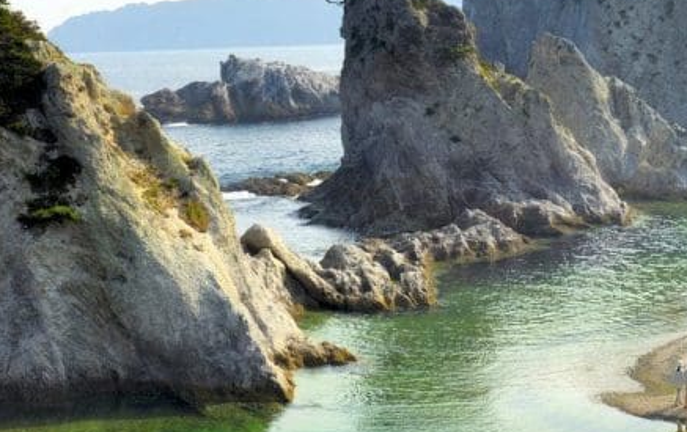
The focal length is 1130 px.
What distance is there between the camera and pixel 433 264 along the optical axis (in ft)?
201

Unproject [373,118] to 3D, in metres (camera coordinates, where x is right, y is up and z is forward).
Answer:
(2.07, 6.49, 76.36)

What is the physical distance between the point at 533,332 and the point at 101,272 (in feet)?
58.1

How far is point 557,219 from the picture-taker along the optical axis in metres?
69.7

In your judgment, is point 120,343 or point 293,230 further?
point 293,230

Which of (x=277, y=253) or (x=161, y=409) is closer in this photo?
(x=161, y=409)

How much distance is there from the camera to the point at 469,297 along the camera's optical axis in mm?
54218

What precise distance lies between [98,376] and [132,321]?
7.21ft

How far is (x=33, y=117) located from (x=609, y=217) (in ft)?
137

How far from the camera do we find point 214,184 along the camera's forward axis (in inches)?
1759

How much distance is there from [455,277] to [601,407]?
23.0 meters

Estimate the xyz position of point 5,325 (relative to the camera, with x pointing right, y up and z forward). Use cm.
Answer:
(-1124, -374, 4061)

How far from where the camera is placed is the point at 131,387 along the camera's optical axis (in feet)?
131

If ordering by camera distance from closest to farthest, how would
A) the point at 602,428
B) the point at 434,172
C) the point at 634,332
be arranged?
the point at 602,428, the point at 634,332, the point at 434,172

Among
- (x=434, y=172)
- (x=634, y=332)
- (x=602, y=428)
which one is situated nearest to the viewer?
(x=602, y=428)

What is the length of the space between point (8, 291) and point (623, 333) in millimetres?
23269

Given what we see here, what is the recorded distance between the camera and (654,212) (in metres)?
77.0

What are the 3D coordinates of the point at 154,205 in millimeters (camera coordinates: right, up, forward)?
(-6488, 375, 41383)

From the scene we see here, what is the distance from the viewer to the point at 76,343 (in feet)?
132

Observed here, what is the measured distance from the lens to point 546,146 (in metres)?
73.1

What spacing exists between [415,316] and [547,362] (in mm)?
10180

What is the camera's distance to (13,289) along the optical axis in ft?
133

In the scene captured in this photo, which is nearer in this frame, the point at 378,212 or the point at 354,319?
the point at 354,319
